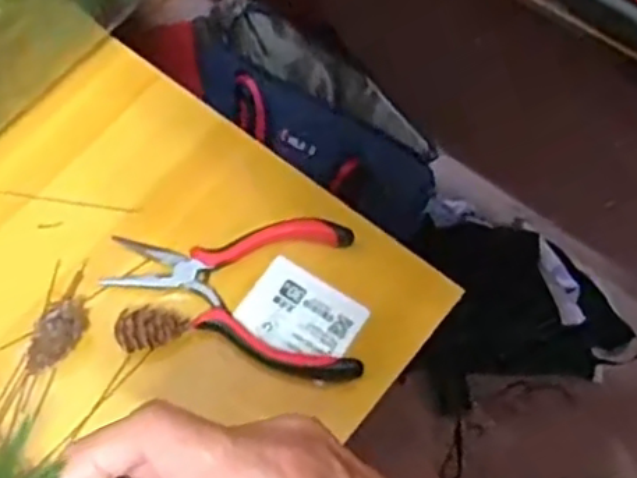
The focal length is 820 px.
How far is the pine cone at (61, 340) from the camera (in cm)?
41.7
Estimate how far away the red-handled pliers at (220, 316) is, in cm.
42.7
